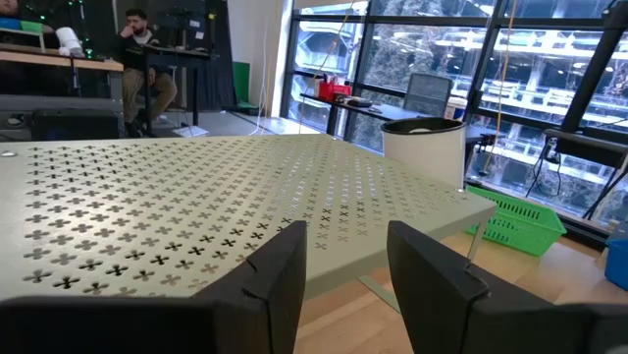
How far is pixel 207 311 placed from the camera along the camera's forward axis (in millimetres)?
35

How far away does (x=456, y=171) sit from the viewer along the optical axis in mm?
404

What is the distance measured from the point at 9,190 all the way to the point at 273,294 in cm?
19.6

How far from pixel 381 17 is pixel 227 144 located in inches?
156.30

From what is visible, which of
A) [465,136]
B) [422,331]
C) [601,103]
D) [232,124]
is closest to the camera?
[422,331]

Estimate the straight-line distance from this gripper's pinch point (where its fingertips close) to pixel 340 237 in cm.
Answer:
7.0

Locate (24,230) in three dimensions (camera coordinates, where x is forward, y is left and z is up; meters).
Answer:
(0.145, 0.135, -0.023)

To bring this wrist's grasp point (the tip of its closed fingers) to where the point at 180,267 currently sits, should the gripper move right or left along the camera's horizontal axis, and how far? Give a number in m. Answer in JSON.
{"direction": "left", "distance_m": 0.069}

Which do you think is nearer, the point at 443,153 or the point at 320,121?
the point at 443,153

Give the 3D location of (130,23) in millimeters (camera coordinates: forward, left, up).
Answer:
(2807, 1669, 1399)

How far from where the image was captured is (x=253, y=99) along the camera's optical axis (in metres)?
5.203

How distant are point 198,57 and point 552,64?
3180 millimetres

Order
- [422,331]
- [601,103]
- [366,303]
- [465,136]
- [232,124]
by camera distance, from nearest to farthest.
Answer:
[422,331] < [366,303] < [465,136] < [601,103] < [232,124]

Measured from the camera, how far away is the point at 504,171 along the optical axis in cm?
303.4

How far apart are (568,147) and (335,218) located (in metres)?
1.148

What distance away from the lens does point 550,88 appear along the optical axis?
2.706 m

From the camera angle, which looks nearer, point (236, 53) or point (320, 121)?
point (320, 121)

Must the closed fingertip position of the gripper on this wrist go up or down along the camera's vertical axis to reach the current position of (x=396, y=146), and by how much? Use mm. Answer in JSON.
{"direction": "up", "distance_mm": 62}

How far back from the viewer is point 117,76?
2525 mm

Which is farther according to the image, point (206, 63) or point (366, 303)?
point (206, 63)

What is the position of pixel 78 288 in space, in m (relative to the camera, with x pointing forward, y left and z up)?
(0.118, 0.089, -0.041)

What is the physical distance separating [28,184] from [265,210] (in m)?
0.136

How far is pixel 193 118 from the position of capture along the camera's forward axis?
3.522 meters

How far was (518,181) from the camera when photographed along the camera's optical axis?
2.943 meters

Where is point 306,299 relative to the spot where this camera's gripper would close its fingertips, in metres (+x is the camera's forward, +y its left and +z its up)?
(0.033, 0.015, -0.035)

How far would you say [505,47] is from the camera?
115.14 inches

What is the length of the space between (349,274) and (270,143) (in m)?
0.217
